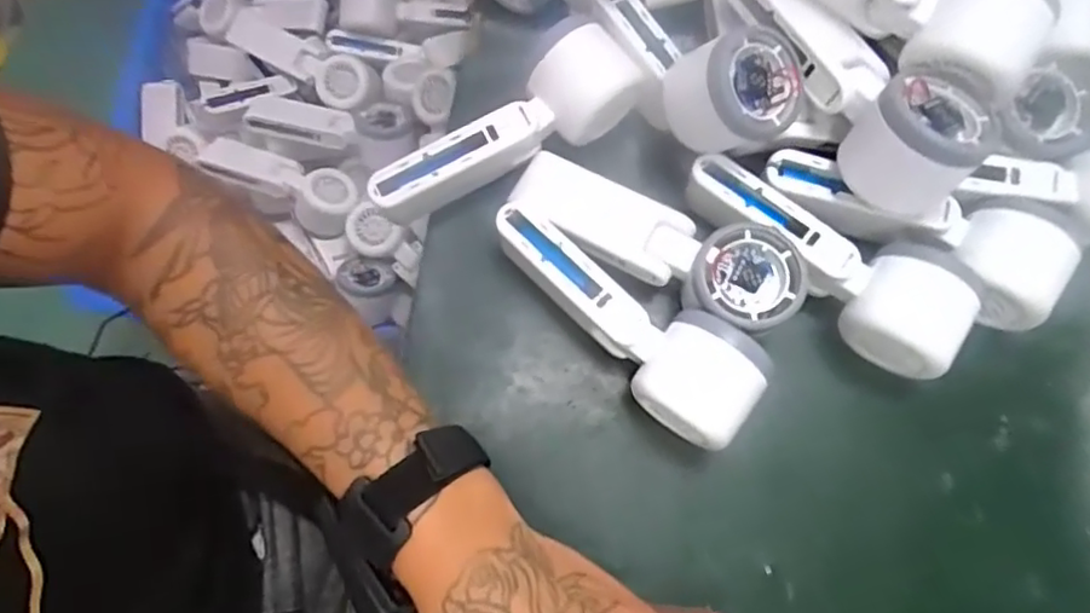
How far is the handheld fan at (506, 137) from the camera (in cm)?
41.4
